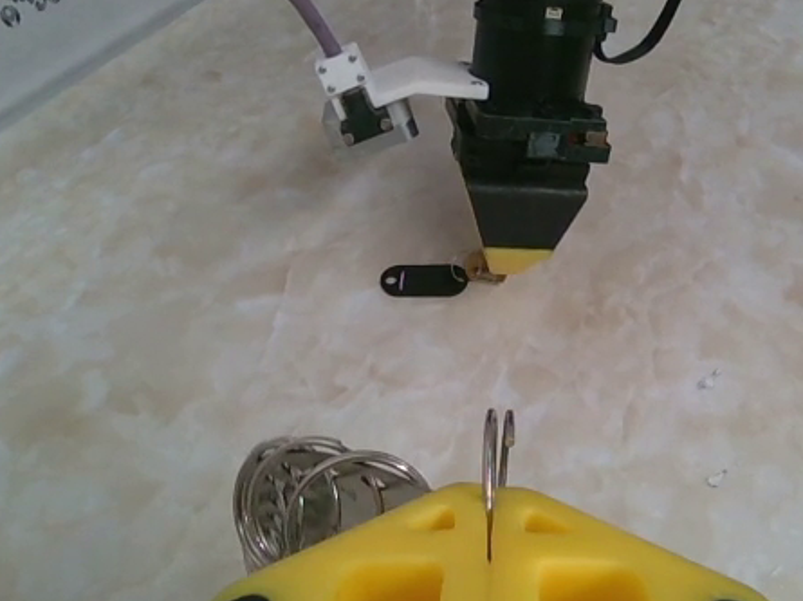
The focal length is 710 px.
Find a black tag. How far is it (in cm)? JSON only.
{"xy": [424, 280], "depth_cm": 39.6}
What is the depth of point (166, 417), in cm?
34.5
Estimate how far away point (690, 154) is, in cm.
46.5
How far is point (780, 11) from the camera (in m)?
0.58
